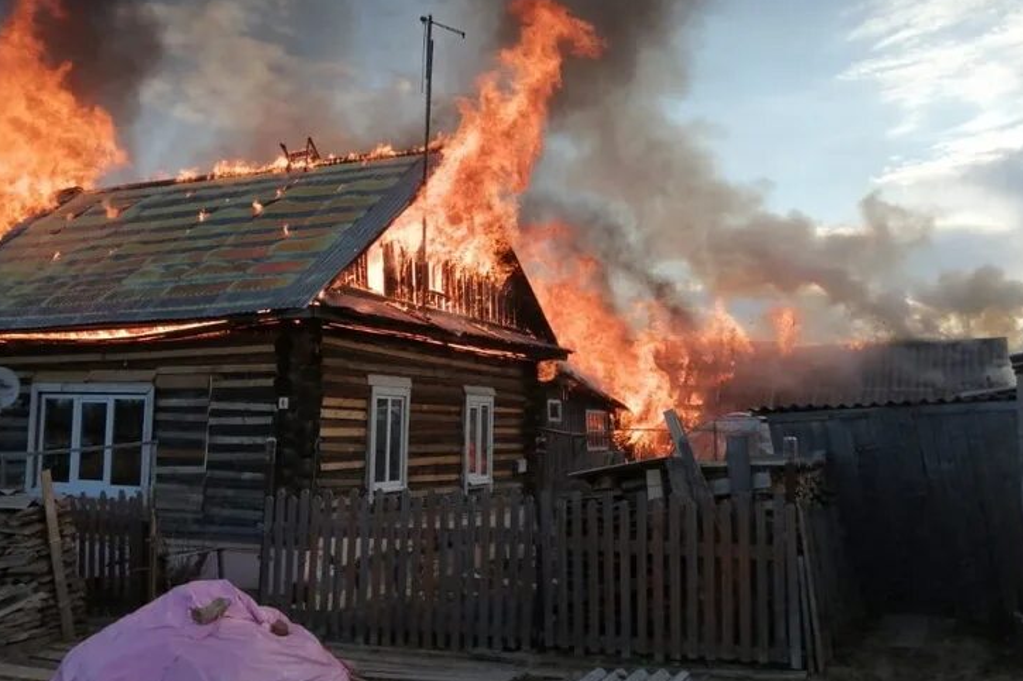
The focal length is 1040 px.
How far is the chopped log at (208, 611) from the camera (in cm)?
711.7
